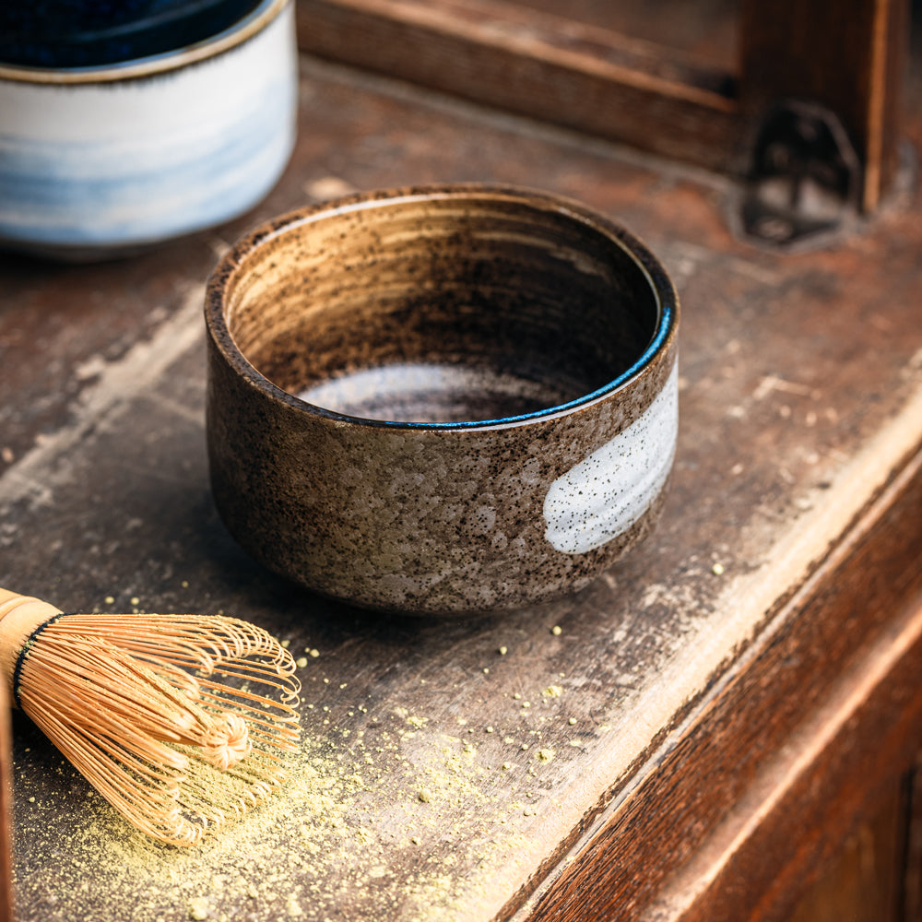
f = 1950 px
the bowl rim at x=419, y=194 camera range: 525 millimeters
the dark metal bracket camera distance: 674 millimeters
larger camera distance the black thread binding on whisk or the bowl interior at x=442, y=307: the bowl interior
